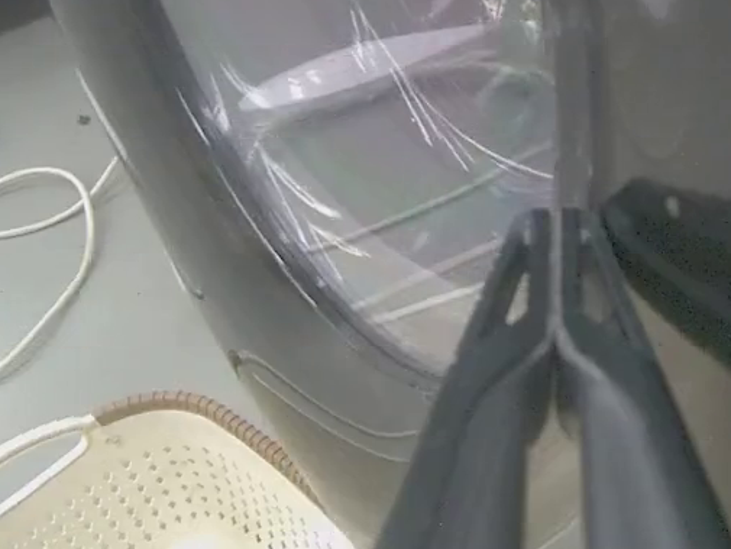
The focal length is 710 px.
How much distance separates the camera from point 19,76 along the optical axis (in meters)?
1.08

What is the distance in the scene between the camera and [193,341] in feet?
2.42

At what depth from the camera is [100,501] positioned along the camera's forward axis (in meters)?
0.55

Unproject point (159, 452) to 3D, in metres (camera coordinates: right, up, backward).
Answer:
(-0.136, -0.120, -0.547)

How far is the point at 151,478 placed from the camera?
562 mm

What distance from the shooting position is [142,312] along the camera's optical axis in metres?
0.77

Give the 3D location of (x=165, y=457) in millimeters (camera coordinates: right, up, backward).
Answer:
(-133, -124, -550)

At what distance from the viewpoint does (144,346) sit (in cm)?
74.1

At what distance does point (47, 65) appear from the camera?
1.10m

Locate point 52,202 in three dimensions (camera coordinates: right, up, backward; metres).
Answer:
(-0.347, 0.086, -0.896)

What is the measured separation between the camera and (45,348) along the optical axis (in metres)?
0.75

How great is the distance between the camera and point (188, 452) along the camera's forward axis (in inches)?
21.60
